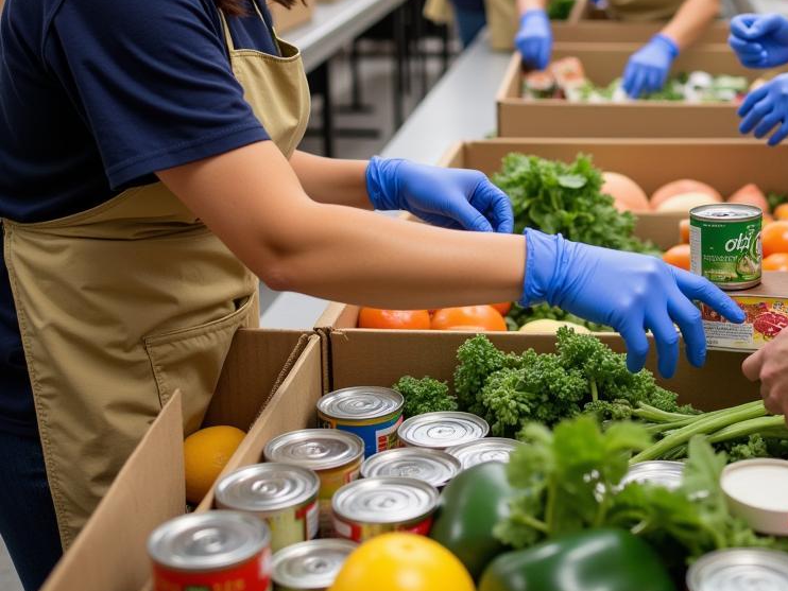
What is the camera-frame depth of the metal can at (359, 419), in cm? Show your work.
Edge pixels: (316, 417), (402, 417)
Actual span across the view ≈ 10.8 cm
Apparent span = 402 − 316 = 86 px
Focal length ≈ 1200 px
Distance = focal length × actual span ÷ apparent span = 1200 × 10.8 ÷ 86 = 150.7 cm
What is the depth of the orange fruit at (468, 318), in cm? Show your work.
Edge pixels: (430, 318), (504, 318)
Actual span across the view ≈ 12.4 cm
Apparent span = 504 − 430 = 74 px
Distance = focal length × actual span ÷ apparent span = 1200 × 12.4 ÷ 74 = 201.1 cm
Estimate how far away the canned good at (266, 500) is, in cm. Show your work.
Edge pixels: (213, 501), (318, 501)
Actual span across the view ≈ 10.9 cm
Apparent span = 318 − 213 = 105 px
Distance = focal length × actual span ÷ apparent span = 1200 × 10.9 ÷ 105 = 124.6 cm
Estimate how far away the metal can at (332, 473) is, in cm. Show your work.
Edge pixels: (264, 447), (331, 528)
Actual span across the view ≈ 12.1 cm
Apparent span = √((331 − 264)² + (528 − 447)²) = 105 px
Distance = focal length × actual span ÷ apparent span = 1200 × 12.1 ÷ 105 = 138.3 cm
